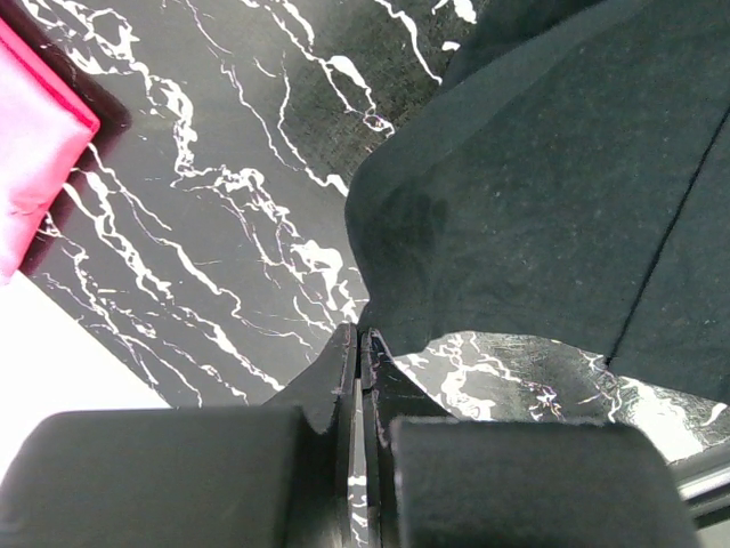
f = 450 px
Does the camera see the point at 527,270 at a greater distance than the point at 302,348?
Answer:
no
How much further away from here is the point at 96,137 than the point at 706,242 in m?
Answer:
Around 0.072 metres deeper.
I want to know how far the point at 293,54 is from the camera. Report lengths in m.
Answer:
About 0.279 metres from the camera.
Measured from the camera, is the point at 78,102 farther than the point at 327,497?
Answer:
yes
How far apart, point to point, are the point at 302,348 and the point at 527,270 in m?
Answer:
Roughly 0.187 metres.
